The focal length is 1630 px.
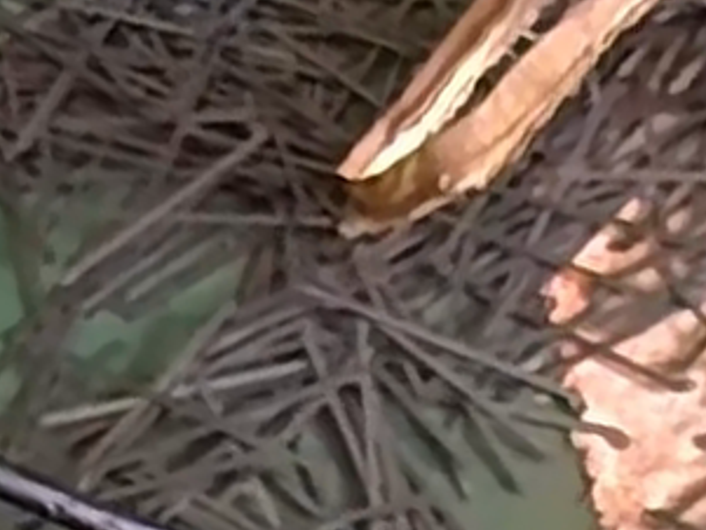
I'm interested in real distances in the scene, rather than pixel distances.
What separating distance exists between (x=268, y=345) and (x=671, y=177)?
0.174 metres

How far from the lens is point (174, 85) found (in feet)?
2.169

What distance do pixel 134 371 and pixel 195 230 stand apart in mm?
65

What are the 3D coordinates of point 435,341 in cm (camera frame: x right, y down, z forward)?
(2.9, 2.7, 58.7)

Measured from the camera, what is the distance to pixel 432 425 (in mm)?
566

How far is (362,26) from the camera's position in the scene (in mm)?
695

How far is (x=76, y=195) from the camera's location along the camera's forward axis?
639 millimetres

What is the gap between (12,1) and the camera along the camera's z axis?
717 mm

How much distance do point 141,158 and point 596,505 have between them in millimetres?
226

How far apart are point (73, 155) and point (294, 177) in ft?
0.299

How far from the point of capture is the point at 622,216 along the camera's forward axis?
62.5 centimetres

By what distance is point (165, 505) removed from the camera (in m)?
0.544

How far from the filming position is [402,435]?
0.561 metres

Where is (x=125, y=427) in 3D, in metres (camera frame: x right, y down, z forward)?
(-0.079, 0.057, 0.565)

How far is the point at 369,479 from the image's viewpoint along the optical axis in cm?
54.9

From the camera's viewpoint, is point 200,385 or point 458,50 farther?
point 458,50

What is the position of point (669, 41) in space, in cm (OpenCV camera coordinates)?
(13.1, -9.3, 68.4)

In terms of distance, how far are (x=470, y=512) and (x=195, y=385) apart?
107 mm

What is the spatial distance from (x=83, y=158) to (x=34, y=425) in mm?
130
